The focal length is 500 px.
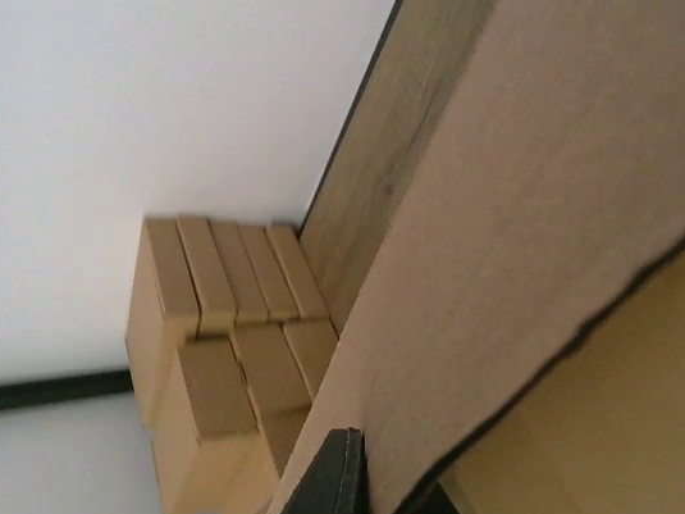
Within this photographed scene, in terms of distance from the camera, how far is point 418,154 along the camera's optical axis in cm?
40.3

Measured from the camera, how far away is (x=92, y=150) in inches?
17.81

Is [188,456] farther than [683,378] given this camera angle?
Yes

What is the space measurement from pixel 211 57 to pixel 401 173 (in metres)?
0.188

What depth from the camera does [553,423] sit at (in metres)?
0.296

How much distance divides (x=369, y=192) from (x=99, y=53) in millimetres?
244

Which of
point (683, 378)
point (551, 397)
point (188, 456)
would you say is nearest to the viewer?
point (683, 378)

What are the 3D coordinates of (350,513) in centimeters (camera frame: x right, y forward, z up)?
(0.1, 6.1, -3.2)

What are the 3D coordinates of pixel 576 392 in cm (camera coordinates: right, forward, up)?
(13.6, 28.2, -7.9)

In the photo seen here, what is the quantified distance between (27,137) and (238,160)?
0.181m

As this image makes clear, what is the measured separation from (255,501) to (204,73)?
0.374 m

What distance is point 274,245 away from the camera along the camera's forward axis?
1.874 ft

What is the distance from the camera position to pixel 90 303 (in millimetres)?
584

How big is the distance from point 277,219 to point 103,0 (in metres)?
0.284

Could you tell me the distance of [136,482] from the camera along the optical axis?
24.05 inches

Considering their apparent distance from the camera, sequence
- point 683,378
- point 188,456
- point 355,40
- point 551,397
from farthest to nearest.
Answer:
1. point 355,40
2. point 188,456
3. point 551,397
4. point 683,378

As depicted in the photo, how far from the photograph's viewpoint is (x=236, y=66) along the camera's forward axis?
0.445 m

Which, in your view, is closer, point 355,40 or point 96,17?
point 96,17

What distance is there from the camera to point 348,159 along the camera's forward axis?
1.617 ft

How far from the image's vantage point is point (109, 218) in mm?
510

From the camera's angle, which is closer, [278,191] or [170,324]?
[170,324]

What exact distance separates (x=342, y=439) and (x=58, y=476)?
0.645 m

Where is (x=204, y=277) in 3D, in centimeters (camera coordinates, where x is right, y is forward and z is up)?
(-13.4, 49.4, -2.0)
